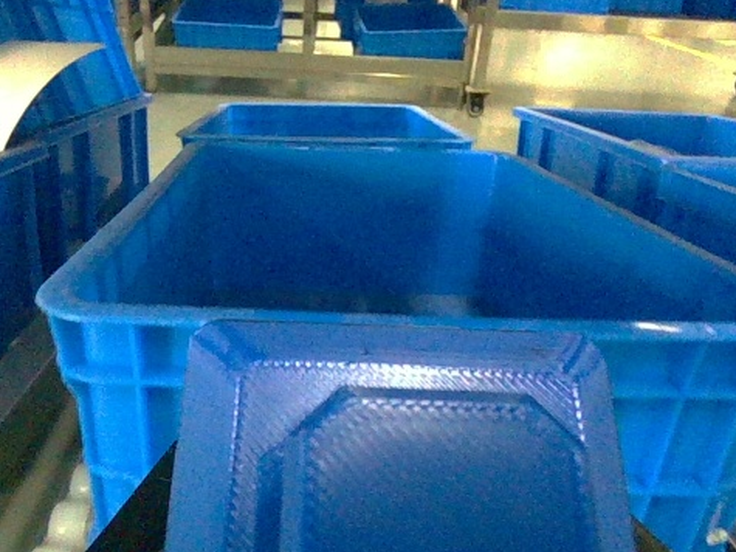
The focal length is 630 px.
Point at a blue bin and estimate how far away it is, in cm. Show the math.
Location: (369, 478)
Endpoints: (172, 489), (623, 489)
Size in the image = 623 - 172 = 451 px
Actual size ~ 4.5 cm
Depth = focal length * actual size / size in the image = 630 * 4.5 / 451 = 6.3 cm
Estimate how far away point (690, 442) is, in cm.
25.9
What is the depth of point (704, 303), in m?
0.315
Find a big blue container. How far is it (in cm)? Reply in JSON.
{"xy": [386, 126], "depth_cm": 103.1}
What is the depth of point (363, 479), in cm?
6.1
